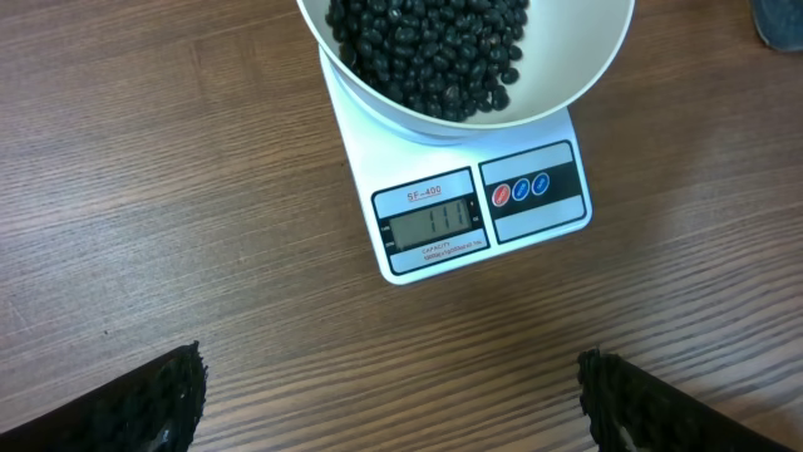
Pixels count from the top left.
- tool tip to the display: 7 in
- the white bowl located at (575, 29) in-plane end effector correction: 4 in right / 3 in up
- the scale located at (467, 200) left or right of hand: right
- the scale along-axis offset from the gripper tips: 7 in
- forward TCP travel left to the white bowl: 7 in
